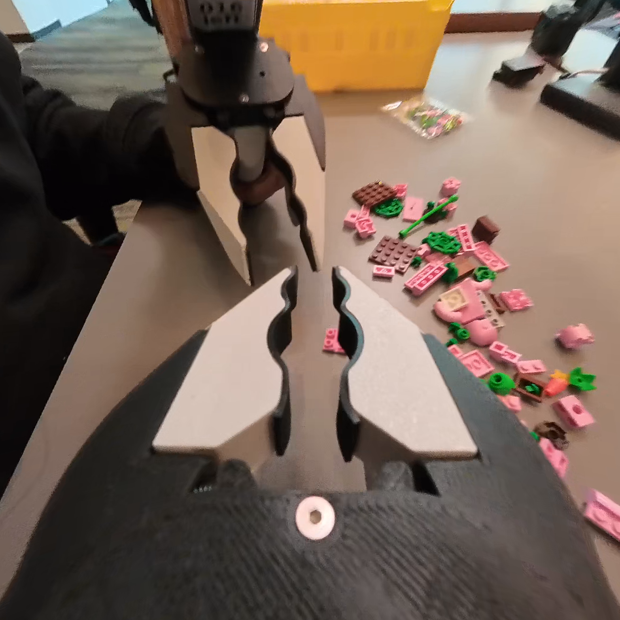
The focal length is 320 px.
Depth of point (17, 224) from the viewer? Use millimetres. Reply in plain English. Answer: 224mm or so.
Which is farther out, point (208, 155) or point (254, 137)? Reply in plain English. Answer: point (254, 137)
is the camera less than 210mm away from point (91, 190) Answer: no
